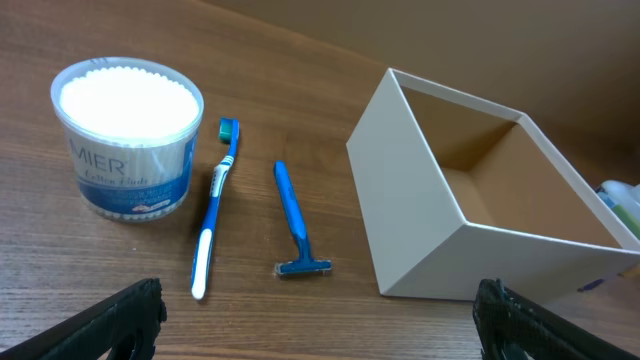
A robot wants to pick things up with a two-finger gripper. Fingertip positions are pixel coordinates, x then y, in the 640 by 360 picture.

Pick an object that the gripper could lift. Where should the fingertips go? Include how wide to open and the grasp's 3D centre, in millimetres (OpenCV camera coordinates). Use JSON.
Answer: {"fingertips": [[51, 132], [206, 135]], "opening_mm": 90, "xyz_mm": [-124, -31, 215]}

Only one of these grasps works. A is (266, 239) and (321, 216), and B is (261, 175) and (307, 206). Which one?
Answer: A

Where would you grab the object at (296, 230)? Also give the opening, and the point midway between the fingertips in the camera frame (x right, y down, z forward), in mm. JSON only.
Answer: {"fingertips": [[260, 215], [324, 230]], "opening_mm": 56, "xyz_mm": [-25, 36, 273]}

